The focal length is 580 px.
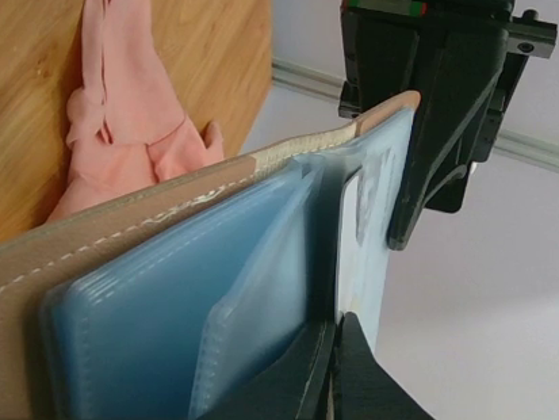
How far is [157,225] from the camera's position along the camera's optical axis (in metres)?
0.09

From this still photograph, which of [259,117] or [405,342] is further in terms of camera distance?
[259,117]

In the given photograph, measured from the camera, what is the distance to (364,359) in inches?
4.09

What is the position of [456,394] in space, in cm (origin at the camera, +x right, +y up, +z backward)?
(23.3, -24.3, -73.0)

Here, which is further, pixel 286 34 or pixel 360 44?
pixel 286 34

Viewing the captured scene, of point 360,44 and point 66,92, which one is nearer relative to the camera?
point 360,44

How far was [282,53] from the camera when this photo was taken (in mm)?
951

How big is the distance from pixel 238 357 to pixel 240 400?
1.7 cm

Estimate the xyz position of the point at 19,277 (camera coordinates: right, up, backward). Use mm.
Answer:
(-32, -8, -76)

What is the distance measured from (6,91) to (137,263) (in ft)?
1.07

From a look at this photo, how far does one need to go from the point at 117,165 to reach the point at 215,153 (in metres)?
0.21

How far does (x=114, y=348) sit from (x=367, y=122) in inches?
3.82

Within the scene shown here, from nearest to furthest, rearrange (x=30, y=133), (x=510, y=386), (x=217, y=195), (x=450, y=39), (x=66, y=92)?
1. (x=217, y=195)
2. (x=450, y=39)
3. (x=30, y=133)
4. (x=66, y=92)
5. (x=510, y=386)

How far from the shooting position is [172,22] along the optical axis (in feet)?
1.83

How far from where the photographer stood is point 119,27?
1.492 ft

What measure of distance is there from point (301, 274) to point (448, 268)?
741 mm

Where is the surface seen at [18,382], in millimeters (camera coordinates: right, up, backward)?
(-33, -22, -77)

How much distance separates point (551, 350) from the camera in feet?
2.49

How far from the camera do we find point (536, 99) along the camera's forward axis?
83.9 centimetres

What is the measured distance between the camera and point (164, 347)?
0.295ft

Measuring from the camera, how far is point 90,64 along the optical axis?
42.3 cm

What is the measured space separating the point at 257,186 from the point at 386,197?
6.8 cm

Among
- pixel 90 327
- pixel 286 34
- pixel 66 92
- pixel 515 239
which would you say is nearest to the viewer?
pixel 90 327
